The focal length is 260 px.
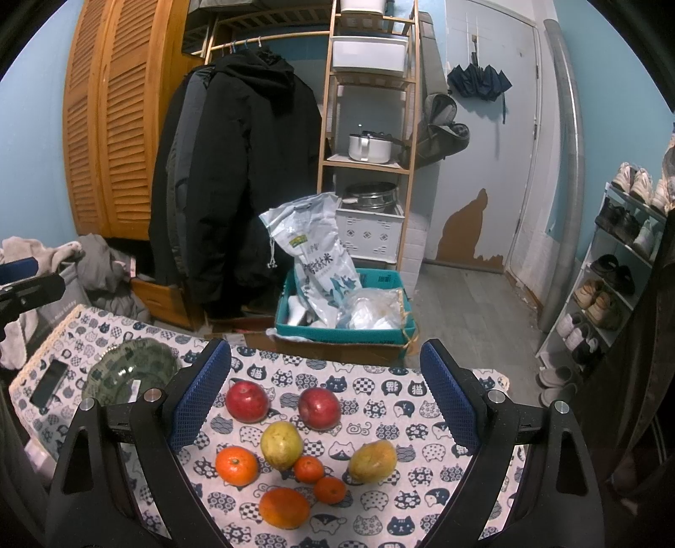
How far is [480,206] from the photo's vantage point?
1458 mm

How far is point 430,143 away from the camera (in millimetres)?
737

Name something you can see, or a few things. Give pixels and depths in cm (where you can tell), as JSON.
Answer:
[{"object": "mango", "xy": [373, 461], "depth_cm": 28.0}, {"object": "yellow-green pear", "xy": [282, 444], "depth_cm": 30.2}, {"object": "teal crate", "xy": [344, 332], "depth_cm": 61.4}, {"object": "wooden shelf", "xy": [367, 126]}, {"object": "shoe rack", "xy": [611, 274]}, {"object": "black phone", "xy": [49, 382]}]

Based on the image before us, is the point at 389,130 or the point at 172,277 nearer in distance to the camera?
the point at 172,277

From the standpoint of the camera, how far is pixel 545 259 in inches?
48.30

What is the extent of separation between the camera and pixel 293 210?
63.6 cm

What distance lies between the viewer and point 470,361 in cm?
96.5

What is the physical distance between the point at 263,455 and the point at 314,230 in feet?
1.804

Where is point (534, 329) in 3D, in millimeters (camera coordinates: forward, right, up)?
(1115, 1194, -322)

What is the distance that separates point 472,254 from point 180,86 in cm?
188.8

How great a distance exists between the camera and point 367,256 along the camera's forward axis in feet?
2.831

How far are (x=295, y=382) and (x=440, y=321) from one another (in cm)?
98.9

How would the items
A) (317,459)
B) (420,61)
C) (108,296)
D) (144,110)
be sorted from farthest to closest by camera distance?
(108,296), (420,61), (144,110), (317,459)

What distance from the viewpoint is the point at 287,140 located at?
0.725 meters

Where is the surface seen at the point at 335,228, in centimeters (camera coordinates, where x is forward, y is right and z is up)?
(72.8, 2.6, 12.4)

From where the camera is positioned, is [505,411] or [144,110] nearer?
[505,411]

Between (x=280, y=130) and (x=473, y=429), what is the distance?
32.67 inches

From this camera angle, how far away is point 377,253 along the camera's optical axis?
2.789ft
